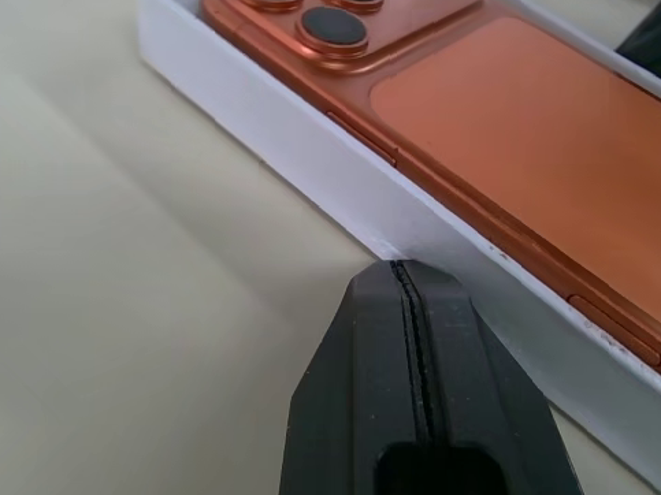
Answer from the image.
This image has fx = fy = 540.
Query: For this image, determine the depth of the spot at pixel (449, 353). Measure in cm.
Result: I'd estimate 6.5 centimeters.
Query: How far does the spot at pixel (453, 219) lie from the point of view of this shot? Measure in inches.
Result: 3.5 inches or so.
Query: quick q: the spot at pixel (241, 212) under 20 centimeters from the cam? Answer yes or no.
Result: yes
